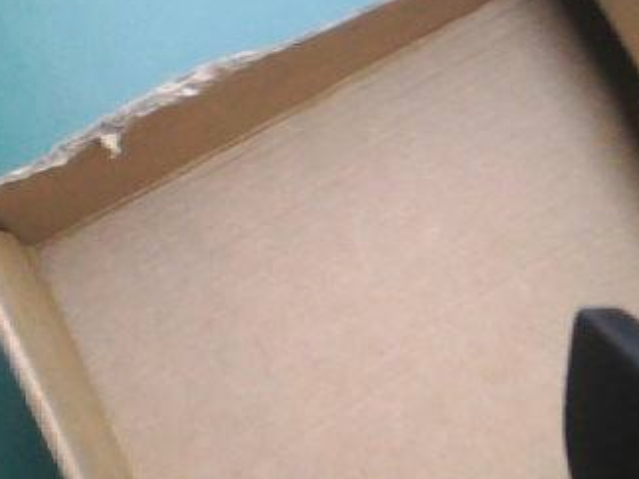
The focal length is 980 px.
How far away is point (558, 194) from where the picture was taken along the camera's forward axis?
12.45 inches

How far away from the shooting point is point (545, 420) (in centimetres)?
30.8

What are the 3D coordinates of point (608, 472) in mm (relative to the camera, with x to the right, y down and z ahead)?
(31, 25, 113)

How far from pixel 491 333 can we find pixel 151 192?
0.11 metres

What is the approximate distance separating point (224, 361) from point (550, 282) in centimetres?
10.4

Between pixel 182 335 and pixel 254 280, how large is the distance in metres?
0.03

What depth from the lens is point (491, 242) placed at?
1.026 ft

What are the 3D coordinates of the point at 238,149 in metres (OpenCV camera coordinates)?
(-0.026, -0.029, 0.310)

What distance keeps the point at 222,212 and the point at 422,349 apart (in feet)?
0.24

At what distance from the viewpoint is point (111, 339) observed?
11.83 inches

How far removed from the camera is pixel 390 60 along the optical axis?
31.6cm

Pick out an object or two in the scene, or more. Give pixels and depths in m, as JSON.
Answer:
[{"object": "tray floor", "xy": [372, 319], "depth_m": 0.307}]

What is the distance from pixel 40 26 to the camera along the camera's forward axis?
1.004 ft

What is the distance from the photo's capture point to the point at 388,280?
1.013ft

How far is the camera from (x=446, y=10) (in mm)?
284
